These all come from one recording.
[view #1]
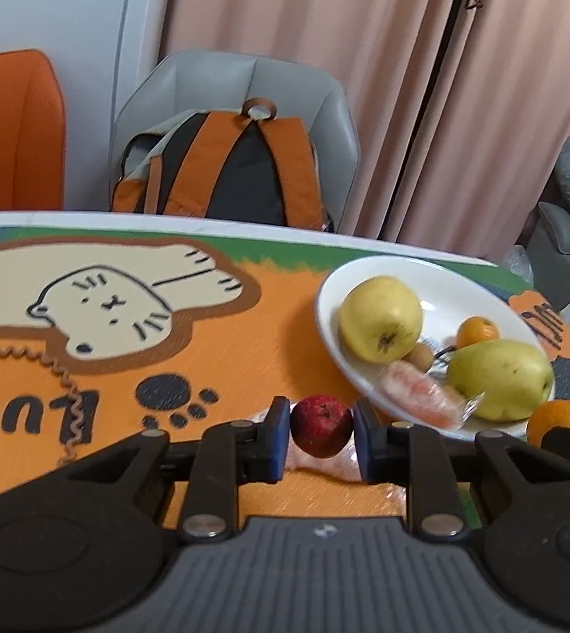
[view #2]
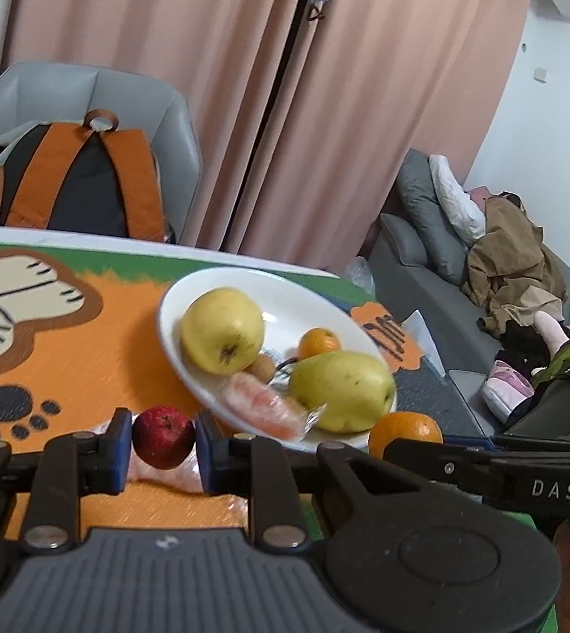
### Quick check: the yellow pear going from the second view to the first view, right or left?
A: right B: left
A: right

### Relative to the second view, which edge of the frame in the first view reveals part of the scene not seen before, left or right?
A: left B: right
A: left

